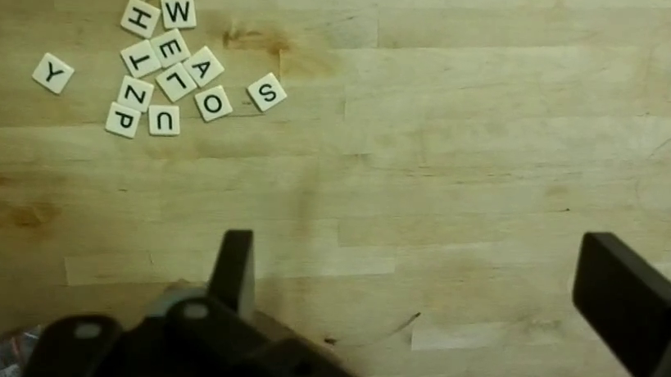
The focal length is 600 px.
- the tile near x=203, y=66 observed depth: 362 mm
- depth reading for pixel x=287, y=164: 398 mm
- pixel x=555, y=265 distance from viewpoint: 458 mm
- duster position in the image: Can't see any duster
